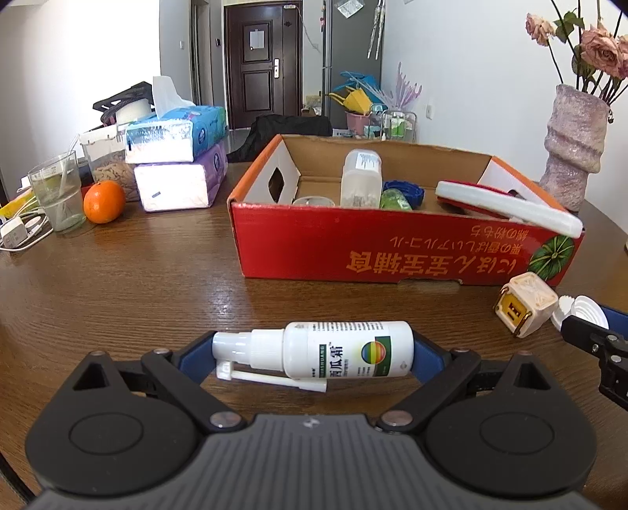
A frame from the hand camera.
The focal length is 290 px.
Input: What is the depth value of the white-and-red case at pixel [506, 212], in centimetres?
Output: About 22.5 centimetres from the camera.
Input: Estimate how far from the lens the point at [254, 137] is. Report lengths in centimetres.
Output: 153.2 centimetres from the camera.
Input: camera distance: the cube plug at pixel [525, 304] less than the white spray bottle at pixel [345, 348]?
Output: No
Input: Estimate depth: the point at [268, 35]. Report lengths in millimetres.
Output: Roughly 3300 millimetres.
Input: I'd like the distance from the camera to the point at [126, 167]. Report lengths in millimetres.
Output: The point at [126, 167] sits about 344 millimetres away.
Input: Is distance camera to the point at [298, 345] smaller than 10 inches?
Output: Yes
